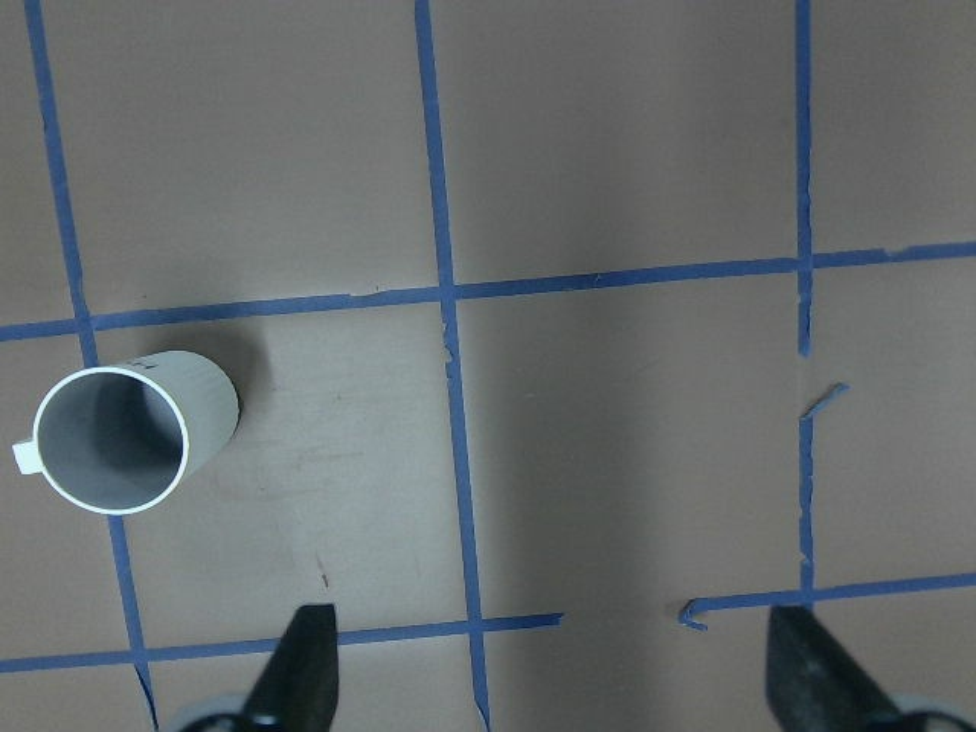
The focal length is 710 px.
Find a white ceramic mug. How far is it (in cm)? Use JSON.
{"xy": [124, 430], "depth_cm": 45.9}
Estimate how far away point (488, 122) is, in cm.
45.0
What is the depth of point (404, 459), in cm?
48.2
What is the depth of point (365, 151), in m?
0.450
